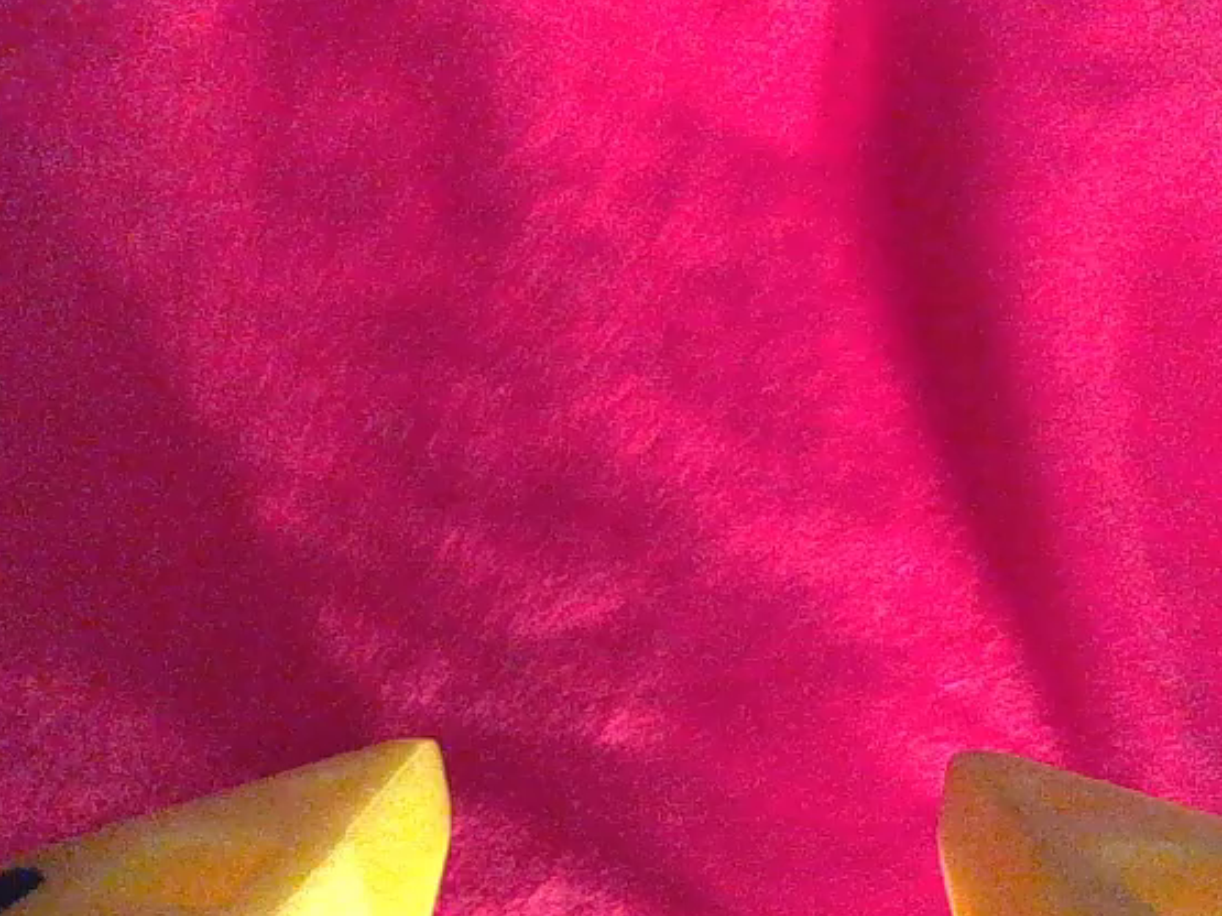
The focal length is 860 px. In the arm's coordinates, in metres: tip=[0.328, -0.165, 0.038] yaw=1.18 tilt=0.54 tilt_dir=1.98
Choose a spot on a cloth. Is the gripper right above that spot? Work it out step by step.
Cloth: at (712, 390)
Where the gripper would land: (623, 716)
Error right in the image: about 0.012 m
Error up in the image: about 0.044 m
Image right, in the arm's axes = (cos(yaw), sin(yaw)) = (cos(1.18), sin(1.18)) = (0.381, 0.925)
Image up, in the arm's axes = (-sin(yaw), cos(yaw)) = (-0.925, 0.381)
Move = error right * image right + error up * image up = 0.012 * (0.381, 0.925) + 0.044 * (-0.925, 0.381) = (-0.036, 0.028) m
Target = tip + move = (0.328, -0.165) + (-0.036, 0.028) = (0.292, -0.137) m
Distance to move = sqrt((-0.036)^2 + 0.028^2) = 0.046 m
Lined up (within 0.02 m)? 0.046 >= 0.02, so no
